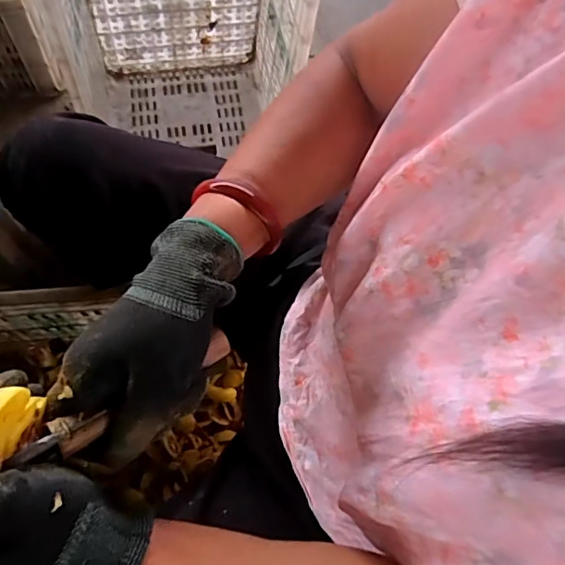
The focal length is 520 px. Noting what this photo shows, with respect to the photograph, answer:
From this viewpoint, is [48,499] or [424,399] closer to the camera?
[48,499]

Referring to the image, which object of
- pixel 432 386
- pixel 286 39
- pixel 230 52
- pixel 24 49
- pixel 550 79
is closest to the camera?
pixel 550 79

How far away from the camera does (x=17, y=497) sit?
0.744 feet

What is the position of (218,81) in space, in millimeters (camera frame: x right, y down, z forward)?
(-136, -425, 1060)

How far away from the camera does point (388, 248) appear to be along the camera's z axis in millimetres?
311

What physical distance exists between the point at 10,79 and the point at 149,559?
3.231 feet

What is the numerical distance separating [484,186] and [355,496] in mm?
193

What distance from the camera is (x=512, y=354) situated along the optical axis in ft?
0.810

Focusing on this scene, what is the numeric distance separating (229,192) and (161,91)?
81.1 centimetres

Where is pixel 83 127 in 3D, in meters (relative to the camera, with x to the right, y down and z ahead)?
(-0.188, -0.147, 0.465)

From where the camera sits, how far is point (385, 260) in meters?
0.314

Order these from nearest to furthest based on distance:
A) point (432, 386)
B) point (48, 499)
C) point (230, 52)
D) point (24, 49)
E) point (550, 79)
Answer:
point (550, 79) < point (48, 499) < point (432, 386) < point (24, 49) < point (230, 52)

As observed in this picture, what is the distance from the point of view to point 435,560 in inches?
11.45

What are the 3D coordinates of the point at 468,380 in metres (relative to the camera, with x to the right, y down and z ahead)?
(0.086, 0.044, 0.260)

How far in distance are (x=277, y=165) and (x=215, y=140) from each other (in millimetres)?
712

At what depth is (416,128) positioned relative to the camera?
308 mm

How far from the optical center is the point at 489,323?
10.16 inches

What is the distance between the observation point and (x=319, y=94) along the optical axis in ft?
1.165

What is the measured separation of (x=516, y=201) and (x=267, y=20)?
2.520 ft

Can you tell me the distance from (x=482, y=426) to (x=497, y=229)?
0.092m

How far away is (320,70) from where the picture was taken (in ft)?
1.182

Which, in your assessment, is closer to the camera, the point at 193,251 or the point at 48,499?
the point at 48,499

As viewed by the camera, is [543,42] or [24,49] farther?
[24,49]
